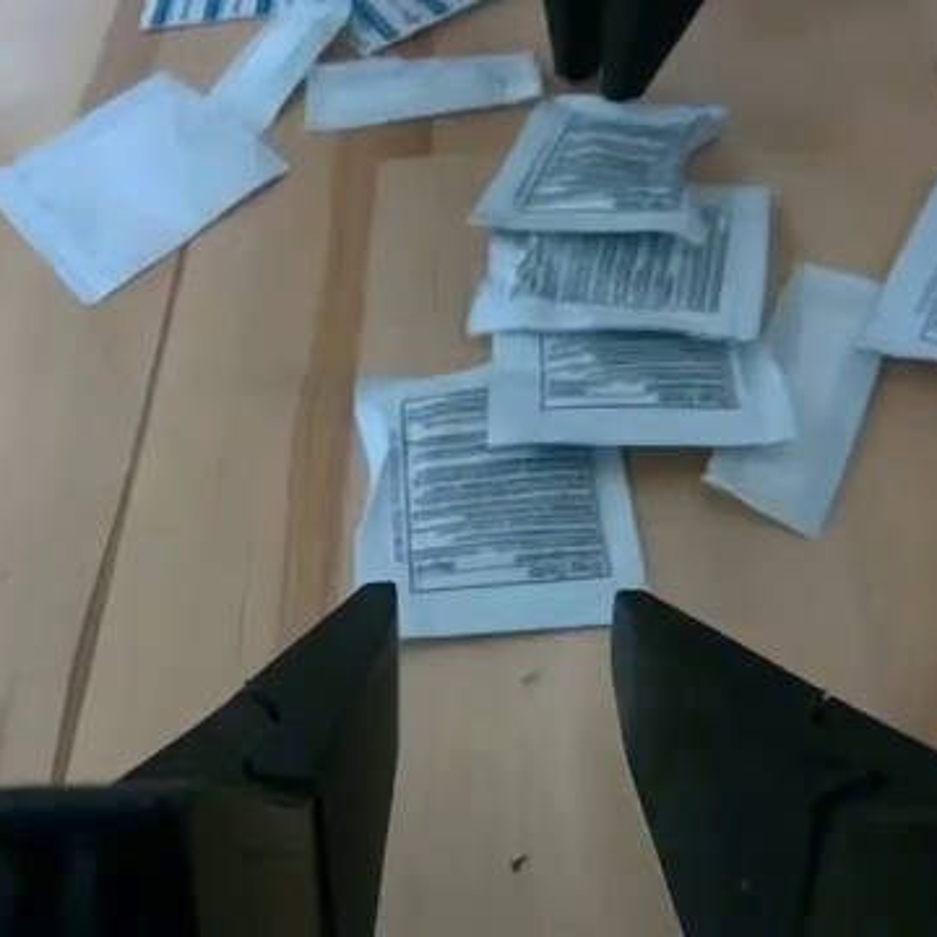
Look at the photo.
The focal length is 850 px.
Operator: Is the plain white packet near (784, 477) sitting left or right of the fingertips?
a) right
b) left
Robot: a) right
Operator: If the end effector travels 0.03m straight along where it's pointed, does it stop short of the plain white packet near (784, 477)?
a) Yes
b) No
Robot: a) Yes
